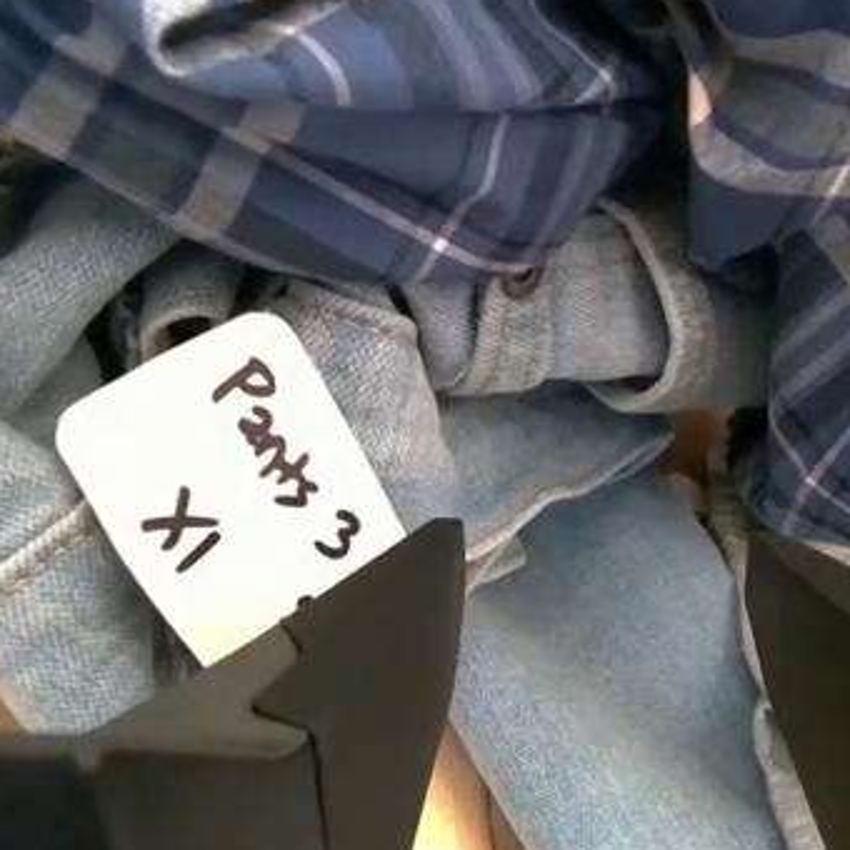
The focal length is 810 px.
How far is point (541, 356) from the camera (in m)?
0.14
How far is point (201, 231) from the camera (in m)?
0.10
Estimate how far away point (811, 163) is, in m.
0.11
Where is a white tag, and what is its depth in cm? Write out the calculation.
Pixel: (211, 451)
Endpoints: (115, 549), (343, 418)
Size in the image = sqrt((343 - 115)^2 + (549 - 418)^2) = 263 px
Actual size: about 3.6 cm
Depth = focal length * actual size / size in the image = 810 * 3.6 / 263 = 11.1 cm
